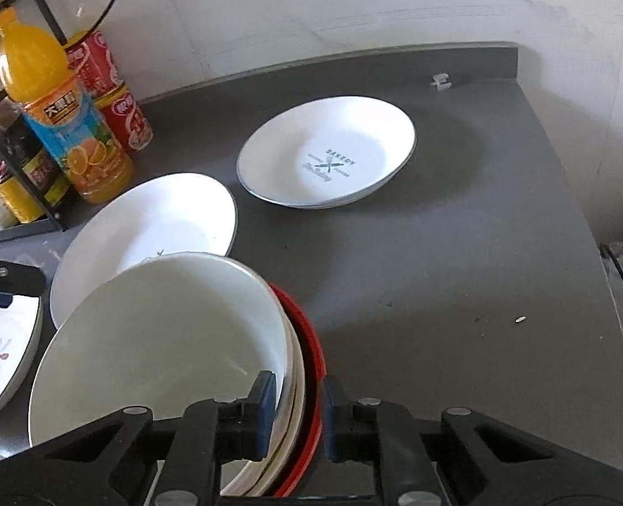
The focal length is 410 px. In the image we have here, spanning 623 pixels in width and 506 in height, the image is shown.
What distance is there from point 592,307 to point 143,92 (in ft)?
2.055

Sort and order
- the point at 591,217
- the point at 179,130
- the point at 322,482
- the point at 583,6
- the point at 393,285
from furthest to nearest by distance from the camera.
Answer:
the point at 591,217, the point at 179,130, the point at 583,6, the point at 393,285, the point at 322,482

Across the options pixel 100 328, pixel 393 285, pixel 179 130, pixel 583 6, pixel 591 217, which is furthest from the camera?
pixel 591 217

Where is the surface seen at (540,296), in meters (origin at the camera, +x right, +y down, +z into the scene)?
(0.171, 0.030, 0.272)

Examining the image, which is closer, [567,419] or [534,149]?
[567,419]

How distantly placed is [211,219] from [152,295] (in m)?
0.186

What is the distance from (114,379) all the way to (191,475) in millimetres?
174

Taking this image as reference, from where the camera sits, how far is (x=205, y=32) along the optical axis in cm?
48.5

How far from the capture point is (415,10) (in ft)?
1.420

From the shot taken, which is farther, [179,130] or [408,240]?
[179,130]

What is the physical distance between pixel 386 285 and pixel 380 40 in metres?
0.339

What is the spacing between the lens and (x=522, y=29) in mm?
420

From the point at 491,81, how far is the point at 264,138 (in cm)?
30.2

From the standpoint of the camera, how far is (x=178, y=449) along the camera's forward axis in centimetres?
6.8

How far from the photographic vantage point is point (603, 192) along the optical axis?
0.592m

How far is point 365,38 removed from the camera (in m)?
0.474

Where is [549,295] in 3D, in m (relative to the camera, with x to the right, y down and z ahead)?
(0.178, 0.029, 0.270)

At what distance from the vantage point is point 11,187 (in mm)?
433

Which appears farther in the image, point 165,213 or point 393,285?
point 165,213

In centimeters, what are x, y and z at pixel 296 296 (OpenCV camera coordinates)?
(-1.2, 3.5, 32.7)

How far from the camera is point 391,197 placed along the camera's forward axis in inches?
14.60

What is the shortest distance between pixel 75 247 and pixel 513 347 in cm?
42.1

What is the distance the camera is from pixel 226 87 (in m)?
0.536
